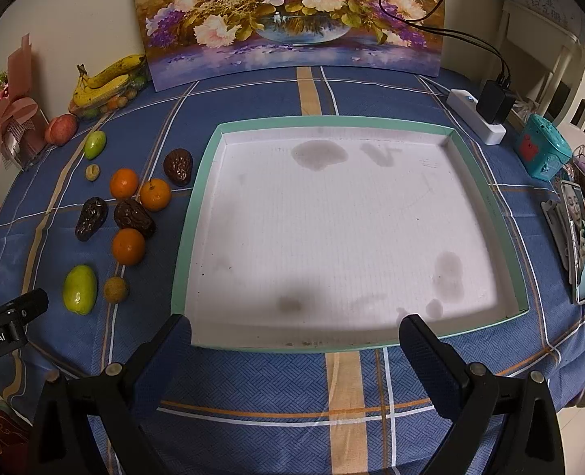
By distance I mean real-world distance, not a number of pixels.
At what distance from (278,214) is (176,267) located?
9.9cm

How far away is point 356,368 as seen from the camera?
0.509ft

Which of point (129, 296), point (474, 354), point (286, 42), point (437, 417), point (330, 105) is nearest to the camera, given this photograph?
point (437, 417)

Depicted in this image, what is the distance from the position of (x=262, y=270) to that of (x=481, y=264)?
0.203m

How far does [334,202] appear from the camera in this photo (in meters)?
0.223

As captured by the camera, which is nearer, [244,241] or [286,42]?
[244,241]

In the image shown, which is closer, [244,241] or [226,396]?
[226,396]

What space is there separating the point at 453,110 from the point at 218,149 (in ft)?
1.223

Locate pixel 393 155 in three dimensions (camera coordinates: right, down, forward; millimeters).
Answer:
(113, -92, 252)

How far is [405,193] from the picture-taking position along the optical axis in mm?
225

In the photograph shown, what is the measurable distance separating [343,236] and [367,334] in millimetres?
83

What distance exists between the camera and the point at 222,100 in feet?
1.070

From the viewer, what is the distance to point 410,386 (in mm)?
143

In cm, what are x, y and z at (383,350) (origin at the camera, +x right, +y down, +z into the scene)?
(6.7, 8.3, 16.0)

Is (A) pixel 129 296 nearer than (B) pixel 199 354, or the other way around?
(B) pixel 199 354

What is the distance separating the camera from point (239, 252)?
0.203 meters

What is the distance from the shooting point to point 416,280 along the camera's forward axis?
0.600ft

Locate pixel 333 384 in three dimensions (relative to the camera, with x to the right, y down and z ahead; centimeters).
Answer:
(2.9, 10.2, 15.1)

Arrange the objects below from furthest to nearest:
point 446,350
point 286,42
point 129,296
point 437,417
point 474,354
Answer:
point 286,42 > point 129,296 > point 474,354 > point 437,417 > point 446,350

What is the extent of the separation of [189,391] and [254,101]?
1.157 feet

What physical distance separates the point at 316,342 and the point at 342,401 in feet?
0.160

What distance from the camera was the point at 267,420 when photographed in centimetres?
13.8

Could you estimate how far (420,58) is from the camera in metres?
0.342
